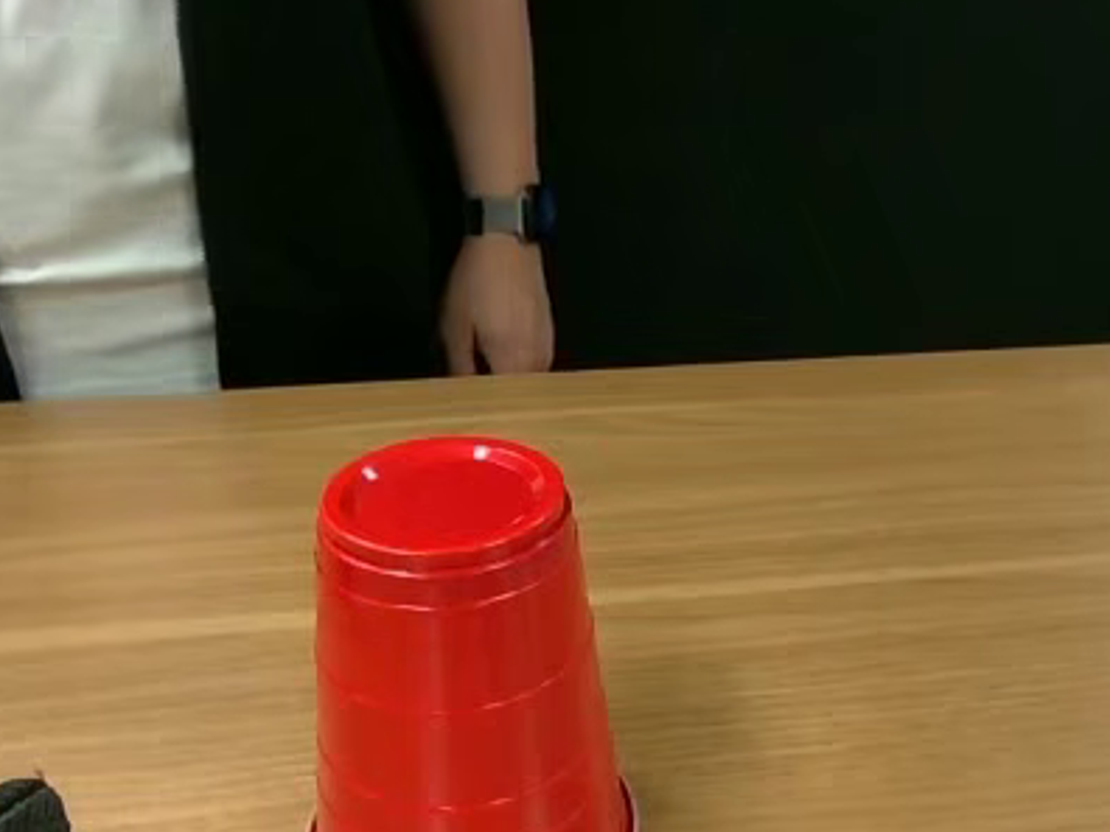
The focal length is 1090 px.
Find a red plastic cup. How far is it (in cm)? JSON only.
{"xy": [475, 810], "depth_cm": 26.5}
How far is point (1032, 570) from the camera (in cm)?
43.9
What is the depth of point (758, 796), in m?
0.330
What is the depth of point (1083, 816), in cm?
32.1
